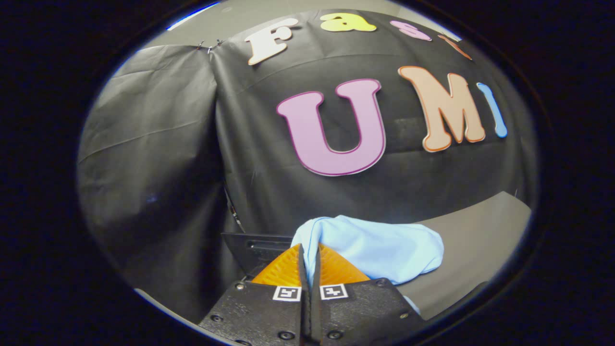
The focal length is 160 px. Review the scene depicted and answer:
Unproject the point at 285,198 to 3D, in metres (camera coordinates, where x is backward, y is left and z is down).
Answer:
(-0.503, 0.084, 0.072)

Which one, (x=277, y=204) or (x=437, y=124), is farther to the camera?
(x=277, y=204)

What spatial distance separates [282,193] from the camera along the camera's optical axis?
19.72 inches

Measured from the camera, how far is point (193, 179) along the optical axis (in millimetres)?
385

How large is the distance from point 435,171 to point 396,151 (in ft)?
0.477

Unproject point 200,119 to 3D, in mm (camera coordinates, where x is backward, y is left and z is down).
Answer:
(-395, 373, -230)

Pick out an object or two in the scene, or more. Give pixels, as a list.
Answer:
- light blue cloth (379, 247)

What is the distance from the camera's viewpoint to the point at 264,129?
45.9 centimetres

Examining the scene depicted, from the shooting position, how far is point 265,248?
0.299 m

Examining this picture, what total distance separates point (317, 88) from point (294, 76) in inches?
3.65

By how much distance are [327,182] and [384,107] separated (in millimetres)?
295

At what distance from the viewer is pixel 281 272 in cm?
8.5

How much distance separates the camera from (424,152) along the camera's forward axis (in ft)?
1.130

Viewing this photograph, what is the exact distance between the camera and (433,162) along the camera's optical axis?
0.344 meters

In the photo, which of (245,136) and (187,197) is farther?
(245,136)

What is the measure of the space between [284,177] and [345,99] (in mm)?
321

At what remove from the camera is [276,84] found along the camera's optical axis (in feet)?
1.327

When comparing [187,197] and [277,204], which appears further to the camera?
[277,204]
